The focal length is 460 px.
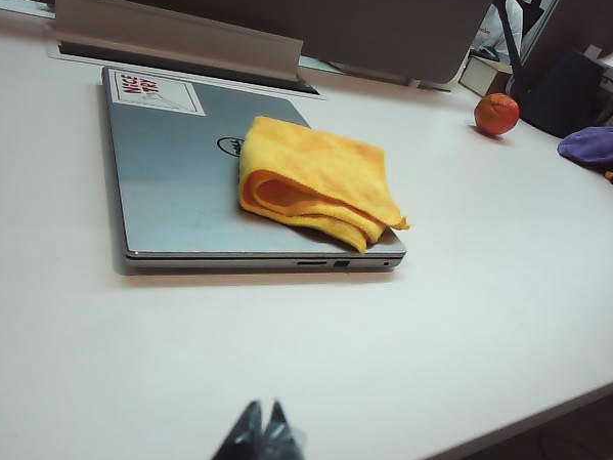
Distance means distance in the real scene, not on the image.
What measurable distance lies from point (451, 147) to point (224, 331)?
0.579m

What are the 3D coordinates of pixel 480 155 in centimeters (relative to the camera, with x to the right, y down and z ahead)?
(28.6, -12.3, 76.5)

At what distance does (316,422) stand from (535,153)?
80.7cm

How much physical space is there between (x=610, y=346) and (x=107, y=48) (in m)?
0.677

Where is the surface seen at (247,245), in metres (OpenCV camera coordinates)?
(-0.043, 0.011, 0.337)

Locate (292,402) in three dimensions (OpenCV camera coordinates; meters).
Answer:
(-0.008, 0.098, 0.264)

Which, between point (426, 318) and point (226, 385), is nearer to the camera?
point (226, 385)

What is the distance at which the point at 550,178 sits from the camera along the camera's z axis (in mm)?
779

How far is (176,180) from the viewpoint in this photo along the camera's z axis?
0.377 meters

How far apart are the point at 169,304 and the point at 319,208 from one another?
0.461ft

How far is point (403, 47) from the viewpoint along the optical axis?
92.7cm

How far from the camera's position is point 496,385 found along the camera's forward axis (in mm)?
328

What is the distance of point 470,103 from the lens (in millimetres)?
1063

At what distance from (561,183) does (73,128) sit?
72.6 cm

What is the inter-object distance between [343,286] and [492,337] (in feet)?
0.418

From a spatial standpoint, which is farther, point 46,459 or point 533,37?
point 533,37

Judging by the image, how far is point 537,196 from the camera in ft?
2.263

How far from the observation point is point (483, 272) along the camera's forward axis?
0.455 metres

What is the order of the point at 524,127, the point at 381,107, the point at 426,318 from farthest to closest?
the point at 524,127, the point at 381,107, the point at 426,318

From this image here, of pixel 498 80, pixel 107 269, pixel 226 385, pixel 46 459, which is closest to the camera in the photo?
pixel 46 459

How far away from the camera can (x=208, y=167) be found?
0.410m

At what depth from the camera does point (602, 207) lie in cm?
74.0

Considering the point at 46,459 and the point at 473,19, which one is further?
the point at 473,19
